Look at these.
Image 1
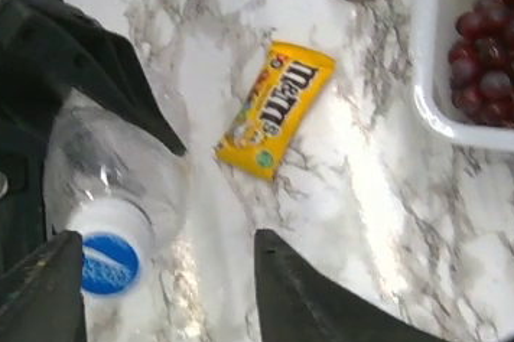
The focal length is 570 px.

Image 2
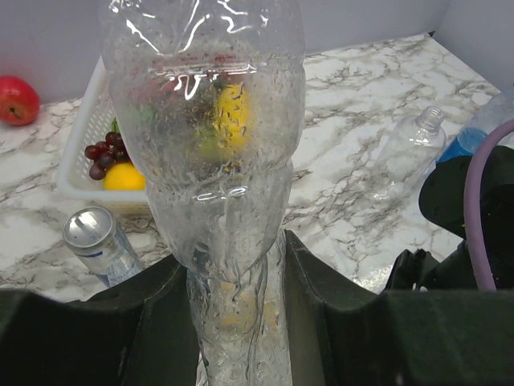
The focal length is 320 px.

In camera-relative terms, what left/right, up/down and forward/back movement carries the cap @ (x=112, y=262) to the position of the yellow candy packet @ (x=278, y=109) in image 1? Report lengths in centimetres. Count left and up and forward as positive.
-10, 8, 31

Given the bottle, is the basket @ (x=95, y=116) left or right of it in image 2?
left

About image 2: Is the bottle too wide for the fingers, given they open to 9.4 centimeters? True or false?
false

